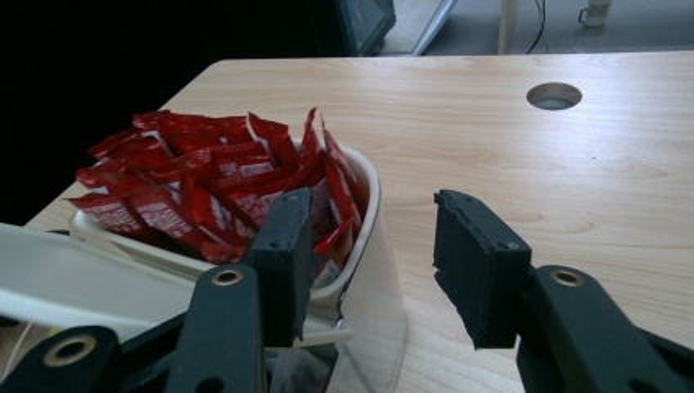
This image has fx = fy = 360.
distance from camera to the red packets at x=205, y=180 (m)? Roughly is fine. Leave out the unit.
0.16
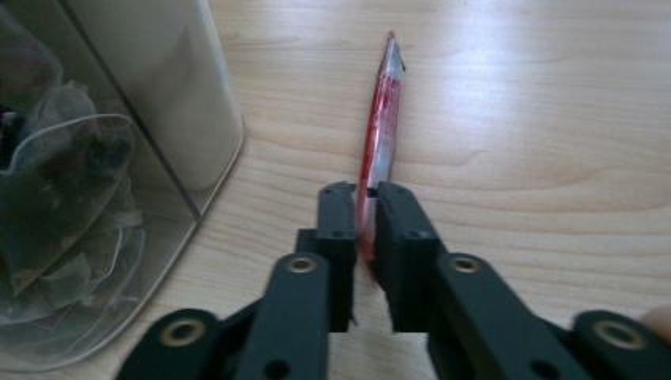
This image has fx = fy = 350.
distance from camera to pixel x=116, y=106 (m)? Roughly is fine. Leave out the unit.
0.10
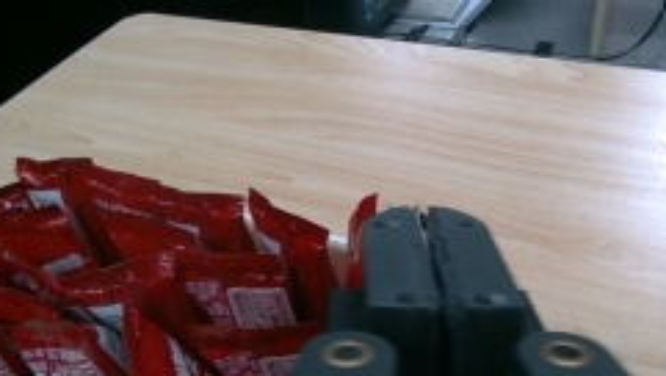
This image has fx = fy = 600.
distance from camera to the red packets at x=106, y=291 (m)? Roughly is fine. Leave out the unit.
0.15
